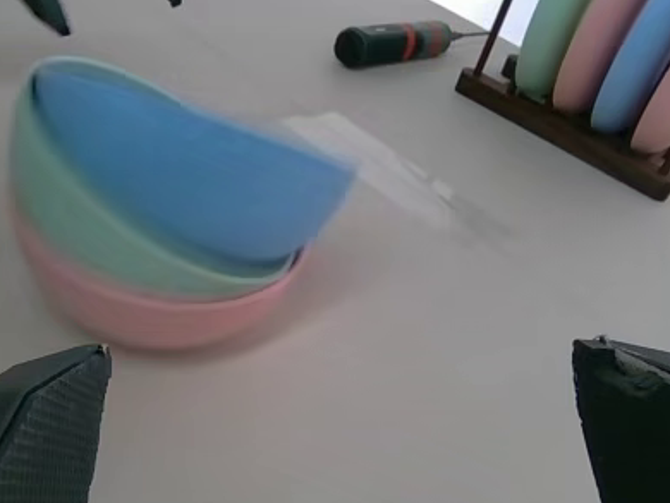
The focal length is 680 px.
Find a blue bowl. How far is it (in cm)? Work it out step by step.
Location: (186, 172)
Opposite edges: (40, 112), (322, 226)
Apparent size = sqrt((322 - 40)^2 + (226 - 112)^2) = 304 px
True size ≈ 11.9 cm
Depth = focal length * true size / apparent size = 680 * 11.9 / 304 = 26.6 cm
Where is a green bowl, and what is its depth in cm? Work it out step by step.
Location: (83, 215)
Opposite edges: (11, 143), (241, 296)
Apparent size = sqrt((241 - 11)^2 + (296 - 143)^2) = 276 px
True size ≈ 10.9 cm
Depth = focal length * true size / apparent size = 680 * 10.9 / 276 = 26.9 cm
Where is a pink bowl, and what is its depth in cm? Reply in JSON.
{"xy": [155, 318], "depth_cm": 27.9}
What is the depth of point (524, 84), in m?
0.604
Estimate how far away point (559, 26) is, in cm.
55.5
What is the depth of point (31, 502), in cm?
7.2
